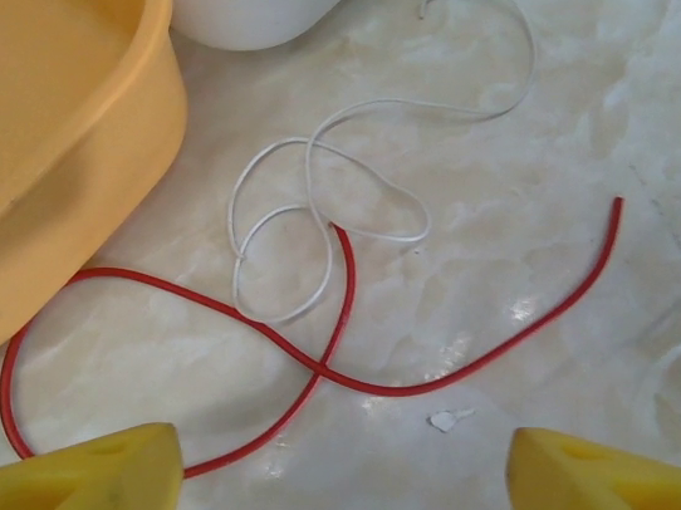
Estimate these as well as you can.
does the orange tray at pixel (18, 210) fall within 12 centimetres of gripper tips
a. No
b. Yes
b
